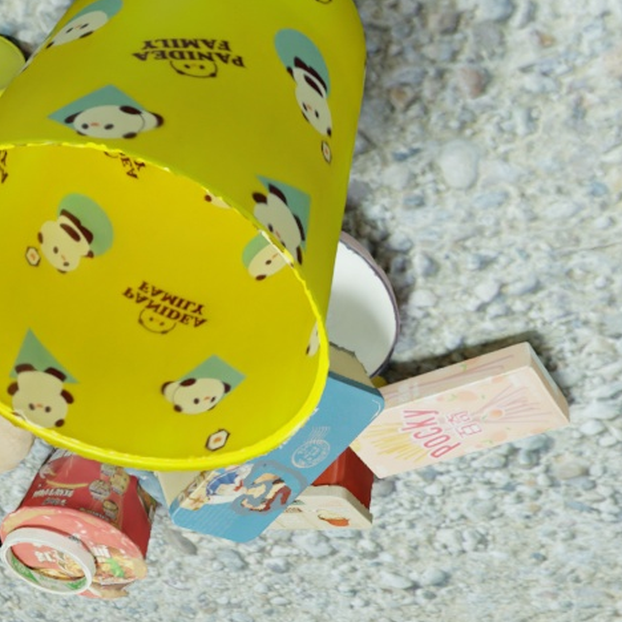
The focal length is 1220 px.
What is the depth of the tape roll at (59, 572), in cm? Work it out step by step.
Opposite edges: (1, 546), (95, 576)
True size ≈ 8.8 cm
Apparent size = sqrt((95 - 1)^2 + (576 - 546)^2) = 99 px
Depth = focal length * true size / apparent size = 1220 * 8.8 / 99 = 108.4 cm
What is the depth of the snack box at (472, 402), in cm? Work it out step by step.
Opposite edges: (350, 446), (556, 384)
True size ≈ 16.2 cm
Apparent size = sqrt((556 - 350)^2 + (446 - 384)^2) = 215 px
Depth = focal length * true size / apparent size = 1220 * 16.2 / 215 = 91.9 cm
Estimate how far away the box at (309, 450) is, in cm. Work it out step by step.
Opposite edges: (177, 526), (370, 380)
True size ≈ 17.5 cm
Apparent size = sqrt((370 - 177)^2 + (526 - 380)^2) = 242 px
Depth = focal length * true size / apparent size = 1220 * 17.5 / 242 = 88.2 cm
